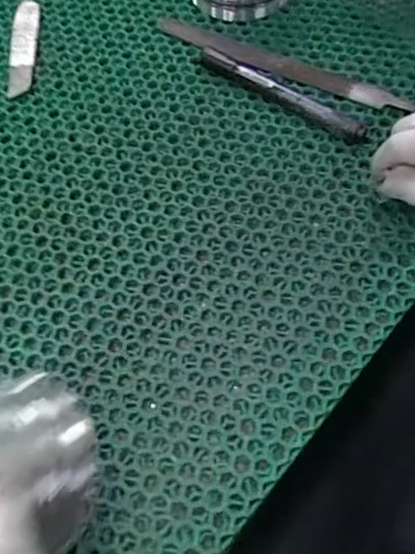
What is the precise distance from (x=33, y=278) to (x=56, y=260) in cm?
1.9

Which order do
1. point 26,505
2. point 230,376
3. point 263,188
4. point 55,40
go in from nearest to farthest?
point 26,505 → point 230,376 → point 263,188 → point 55,40

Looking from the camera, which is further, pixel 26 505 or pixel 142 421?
pixel 142 421

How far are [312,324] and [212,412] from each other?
0.273 feet

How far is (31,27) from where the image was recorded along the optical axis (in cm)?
46.7

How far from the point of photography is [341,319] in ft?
1.17

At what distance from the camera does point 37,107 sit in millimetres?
444

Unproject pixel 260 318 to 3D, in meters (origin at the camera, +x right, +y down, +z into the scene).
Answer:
(0.034, 0.026, 0.361)

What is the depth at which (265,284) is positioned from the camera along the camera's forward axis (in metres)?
0.37

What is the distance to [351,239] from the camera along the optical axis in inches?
14.95

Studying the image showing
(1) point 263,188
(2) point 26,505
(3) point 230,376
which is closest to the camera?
(2) point 26,505

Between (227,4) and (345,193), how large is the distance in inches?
7.85

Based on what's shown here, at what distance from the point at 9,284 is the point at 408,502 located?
320mm

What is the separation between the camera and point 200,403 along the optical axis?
1.116 feet

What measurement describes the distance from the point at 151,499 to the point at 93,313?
119 millimetres

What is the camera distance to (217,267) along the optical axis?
14.84 inches

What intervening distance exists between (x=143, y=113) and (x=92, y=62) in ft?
0.24

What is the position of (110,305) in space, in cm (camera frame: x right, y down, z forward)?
(-6.4, 1.8, 36.8)

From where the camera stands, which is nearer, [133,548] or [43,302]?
[133,548]

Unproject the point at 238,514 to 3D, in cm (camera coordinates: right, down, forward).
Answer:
(1.7, 12.9, 31.3)

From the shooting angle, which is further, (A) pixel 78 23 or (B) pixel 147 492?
(A) pixel 78 23

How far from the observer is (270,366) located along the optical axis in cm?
34.7

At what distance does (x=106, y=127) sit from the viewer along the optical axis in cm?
43.1
